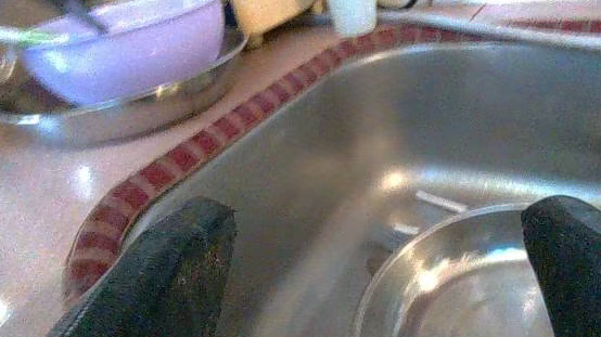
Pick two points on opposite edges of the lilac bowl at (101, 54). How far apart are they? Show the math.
Actual span ≈ 12.5 cm
Edges: (30, 73), (222, 22)
Apparent span = √((222 - 30)² + (73 - 22)²) = 199 px
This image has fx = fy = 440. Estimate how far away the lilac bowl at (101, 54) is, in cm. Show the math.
Depth = focal length × actual span / apparent span = 440 × 12.5 / 199 = 27.6 cm
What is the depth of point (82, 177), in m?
0.257
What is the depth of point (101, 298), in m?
0.062
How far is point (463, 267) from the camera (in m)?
0.273
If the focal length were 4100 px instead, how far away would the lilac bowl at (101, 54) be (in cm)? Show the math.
Depth = focal length × actual span / apparent span = 4100 × 12.5 / 199 = 257.5 cm
